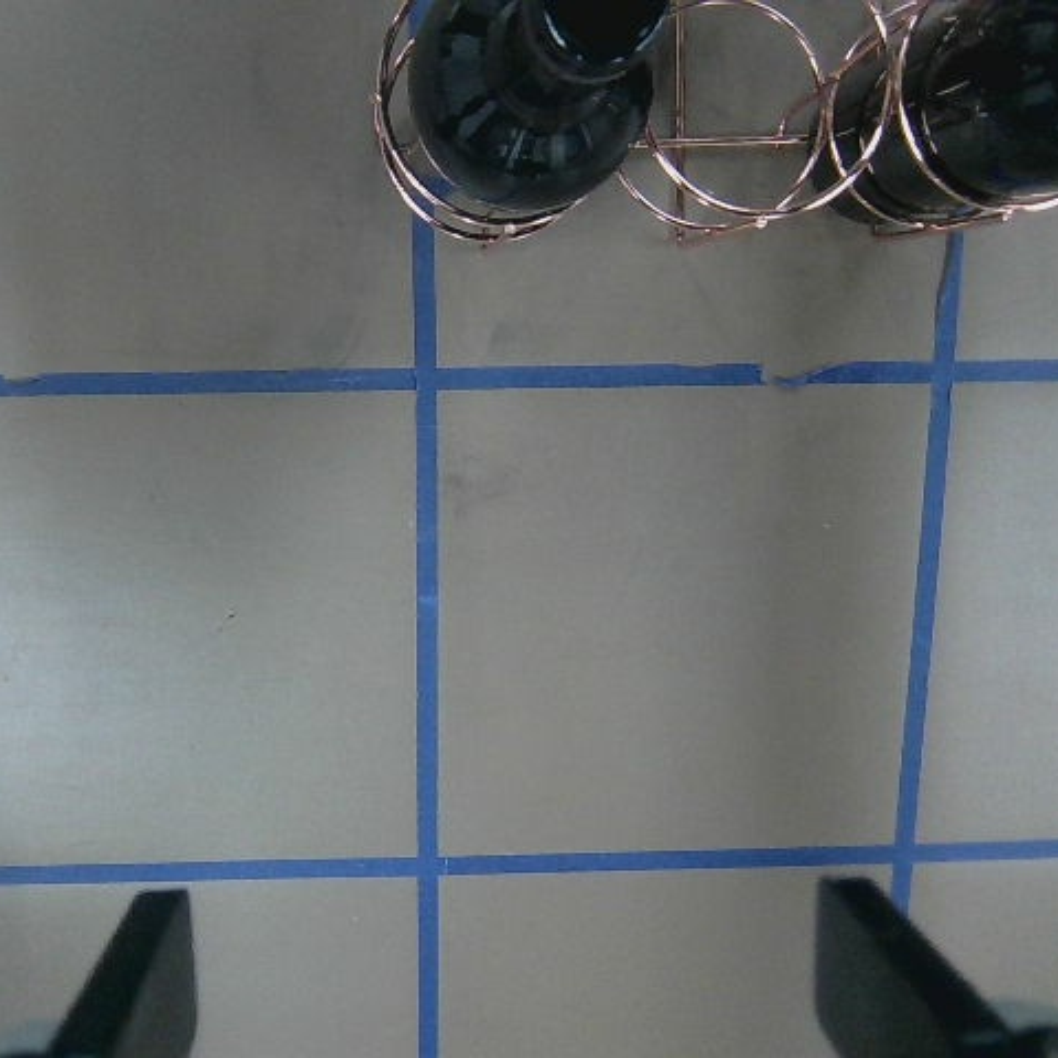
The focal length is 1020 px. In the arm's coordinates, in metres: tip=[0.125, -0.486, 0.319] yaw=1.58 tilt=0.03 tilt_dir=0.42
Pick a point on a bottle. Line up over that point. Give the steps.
Bottle: at (532, 89)
Going straight down, the gripper lands at: (440, 570)
Error right in the picture ≈ 0.019 m
Error up in the picture ≈ 0.157 m
Picture right, in the arm's axes = (cos(yaw), sin(yaw)) = (cos(1.58), sin(1.58)) = (-0.009, 1.000)
Picture up, in the arm's axes = (-sin(yaw), cos(yaw)) = (-1.000, -0.009)
Move = error right · picture right + error up · picture up = 0.019 · (-0.009, 1.000) + 0.157 · (-1.000, -0.009) = (-0.157, 0.018) m
New position = tip + move = (0.125, -0.486) + (-0.157, 0.018) = (-0.032, -0.468) m
Length of the move = √((-0.157)² + 0.018²) = 0.158 m
Lined up already (within 0.02 m)? 0.158 ≥ 0.02, so no
